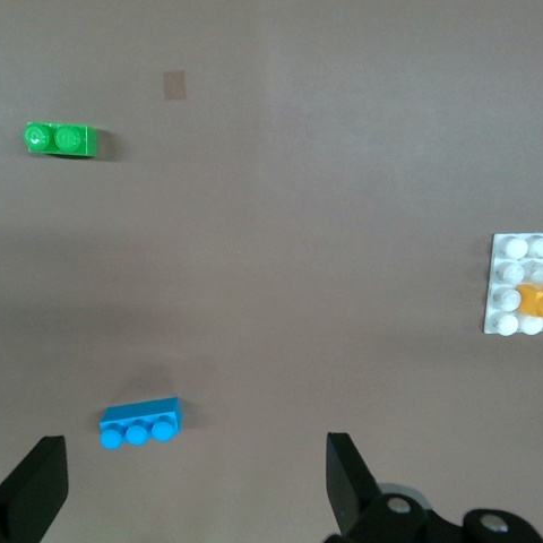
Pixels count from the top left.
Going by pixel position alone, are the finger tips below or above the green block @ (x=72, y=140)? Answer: Below.
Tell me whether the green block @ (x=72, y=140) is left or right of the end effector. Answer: Left.
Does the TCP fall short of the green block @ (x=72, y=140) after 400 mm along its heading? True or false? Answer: False.
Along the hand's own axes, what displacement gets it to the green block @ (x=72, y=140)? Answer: Left 147 mm, up 175 mm and forward 297 mm.
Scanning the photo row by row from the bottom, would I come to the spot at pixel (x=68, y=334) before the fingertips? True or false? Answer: False.
